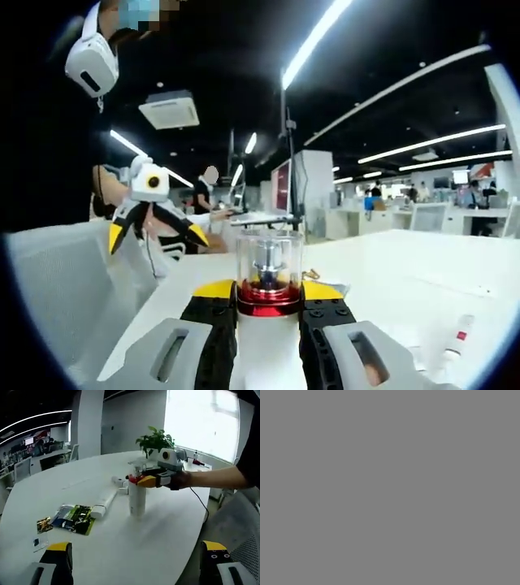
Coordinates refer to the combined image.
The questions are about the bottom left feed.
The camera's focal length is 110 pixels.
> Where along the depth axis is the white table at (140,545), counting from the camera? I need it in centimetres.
23.0
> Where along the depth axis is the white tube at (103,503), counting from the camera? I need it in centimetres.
33.2
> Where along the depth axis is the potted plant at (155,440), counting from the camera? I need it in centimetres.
90.4
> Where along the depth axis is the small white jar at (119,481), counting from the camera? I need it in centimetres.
48.5
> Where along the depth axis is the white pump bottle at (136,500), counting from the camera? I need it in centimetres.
28.2
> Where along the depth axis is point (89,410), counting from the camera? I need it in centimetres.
224.5
